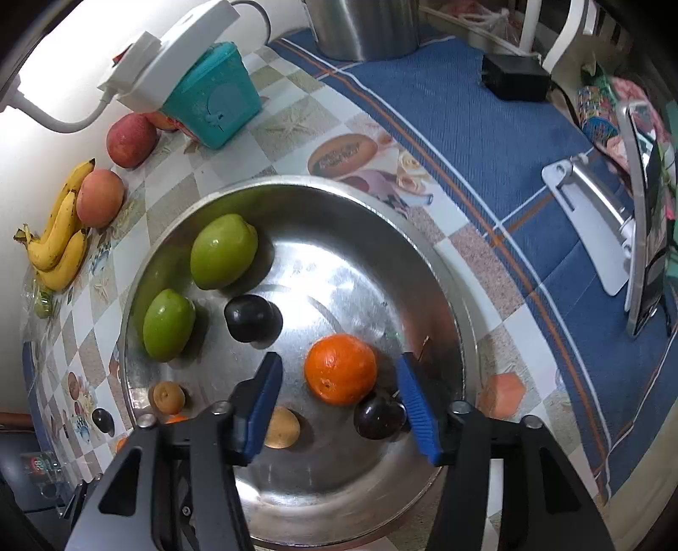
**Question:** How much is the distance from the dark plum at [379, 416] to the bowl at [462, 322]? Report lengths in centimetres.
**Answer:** 6.0

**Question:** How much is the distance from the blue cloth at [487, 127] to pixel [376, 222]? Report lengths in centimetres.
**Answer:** 14.6

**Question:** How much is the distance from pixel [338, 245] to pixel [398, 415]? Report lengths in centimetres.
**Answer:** 10.0

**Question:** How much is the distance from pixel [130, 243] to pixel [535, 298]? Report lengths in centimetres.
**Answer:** 34.5

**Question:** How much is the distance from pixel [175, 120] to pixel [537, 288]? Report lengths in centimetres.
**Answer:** 30.7

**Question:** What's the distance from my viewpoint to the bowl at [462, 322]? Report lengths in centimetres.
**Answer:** 10.6

